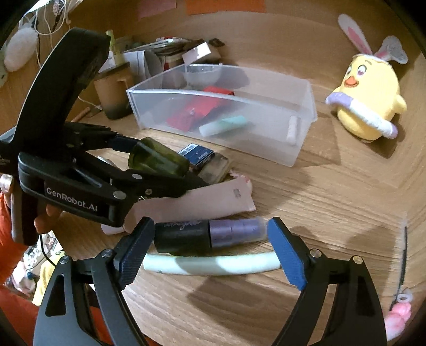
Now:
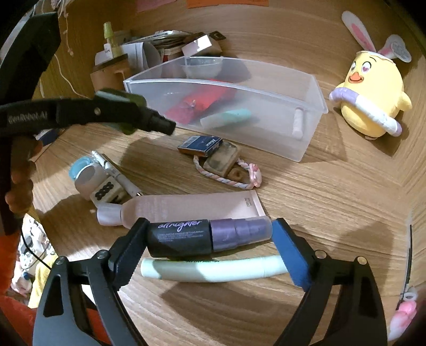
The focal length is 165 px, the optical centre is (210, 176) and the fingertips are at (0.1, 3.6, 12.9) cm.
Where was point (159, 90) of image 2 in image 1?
[160, 99]
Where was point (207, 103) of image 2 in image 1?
[206, 111]
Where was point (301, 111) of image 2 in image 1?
[295, 117]
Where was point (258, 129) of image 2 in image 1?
[253, 135]
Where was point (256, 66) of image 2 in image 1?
[254, 73]
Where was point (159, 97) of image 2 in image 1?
[161, 105]
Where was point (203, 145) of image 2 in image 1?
[195, 158]
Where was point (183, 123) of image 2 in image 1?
[183, 130]
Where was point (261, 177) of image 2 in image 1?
[252, 186]
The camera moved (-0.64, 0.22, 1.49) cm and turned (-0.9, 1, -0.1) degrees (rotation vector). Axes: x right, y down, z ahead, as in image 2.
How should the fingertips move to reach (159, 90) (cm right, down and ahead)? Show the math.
In image 1: (160, 99)
Lens distortion: too large to triangulate
Depth by eye ≈ 18.0 cm
Right of the camera ≈ -6.3 cm
Down from the camera ≈ -10.8 cm
Offset = (right, down, depth) - fingertips = (-6.3, -10.8, 18.0) - (0.1, 3.6, 12.9) = (-6.4, -14.4, 5.1) cm
If I closed now, would that point be between the fingertips? no
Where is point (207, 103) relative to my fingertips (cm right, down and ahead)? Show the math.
In image 1: (206, 111)
Lens distortion: small
Corrected for the turn = (206, 111) rotated by (0.9, -1, 0.1) degrees = (203, 108)
Parallax in y = 108 - 103 = 5 px, too small to triangulate
Depth by eye ≈ 16.9 cm
Right of the camera ≈ -0.2 cm
Down from the camera ≈ -8.0 cm
Offset = (right, down, depth) - fingertips = (-0.2, -8.0, 16.9) - (0.1, 3.6, 12.9) = (-0.3, -11.6, 4.0) cm
If I closed now, would that point be between the fingertips? no
